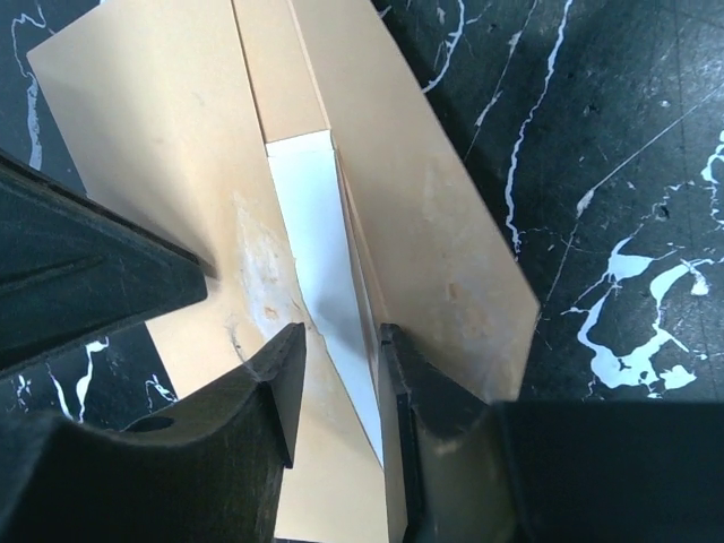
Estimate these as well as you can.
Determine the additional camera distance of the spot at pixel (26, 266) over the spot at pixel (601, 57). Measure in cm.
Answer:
Relative to the spot at pixel (601, 57), the spot at pixel (26, 266) is further back by 2.1 cm.
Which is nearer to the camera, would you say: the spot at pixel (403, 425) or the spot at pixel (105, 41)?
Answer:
Of the spot at pixel (403, 425) and the spot at pixel (105, 41), the camera is closer to the spot at pixel (403, 425).
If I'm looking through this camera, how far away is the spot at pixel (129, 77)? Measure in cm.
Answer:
Looking through the camera, the spot at pixel (129, 77) is about 16.5 cm away.
